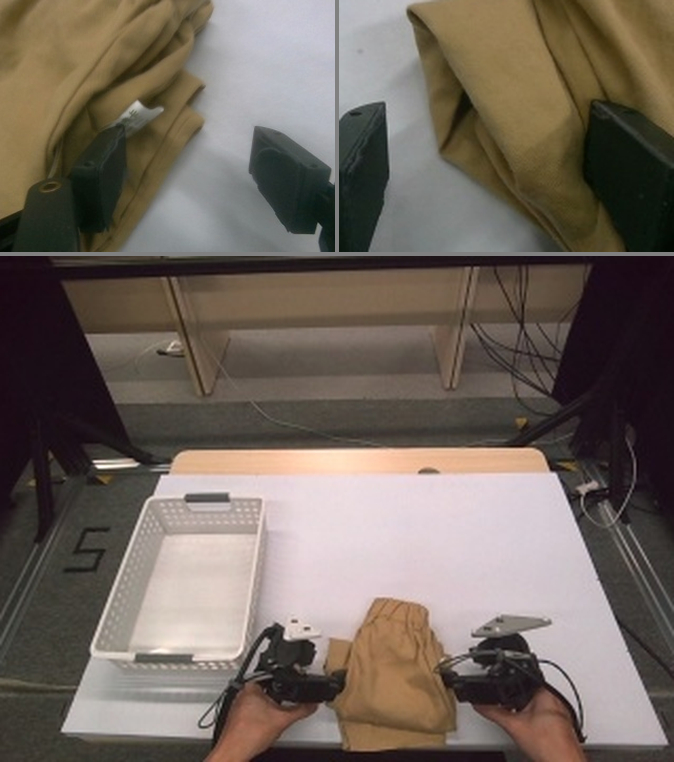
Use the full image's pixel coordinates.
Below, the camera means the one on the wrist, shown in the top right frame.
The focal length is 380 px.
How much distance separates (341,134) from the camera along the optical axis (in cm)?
7.6

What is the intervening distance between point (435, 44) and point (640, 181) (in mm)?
61

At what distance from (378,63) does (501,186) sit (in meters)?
0.058

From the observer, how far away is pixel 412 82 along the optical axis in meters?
0.124

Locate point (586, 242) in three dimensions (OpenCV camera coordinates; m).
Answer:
(0.019, 0.028, 0.096)

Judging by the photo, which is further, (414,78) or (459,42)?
(414,78)

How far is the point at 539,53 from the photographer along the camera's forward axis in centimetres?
9.6

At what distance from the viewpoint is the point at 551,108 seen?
3.65 inches

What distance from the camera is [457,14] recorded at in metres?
0.090

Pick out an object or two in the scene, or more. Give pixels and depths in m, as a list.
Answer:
- garment (645, 42): 0.101 m

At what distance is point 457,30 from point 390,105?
44 millimetres

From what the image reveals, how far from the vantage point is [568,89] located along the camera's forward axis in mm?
101

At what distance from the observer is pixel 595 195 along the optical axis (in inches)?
3.84

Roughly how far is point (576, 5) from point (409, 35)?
60 millimetres

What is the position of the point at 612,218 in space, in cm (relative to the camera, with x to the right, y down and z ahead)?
(2.3, 2.0, 8.8)

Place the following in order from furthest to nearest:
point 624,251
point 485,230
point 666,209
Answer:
1. point 485,230
2. point 624,251
3. point 666,209

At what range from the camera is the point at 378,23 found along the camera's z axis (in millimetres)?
126

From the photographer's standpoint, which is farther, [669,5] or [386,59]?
[386,59]
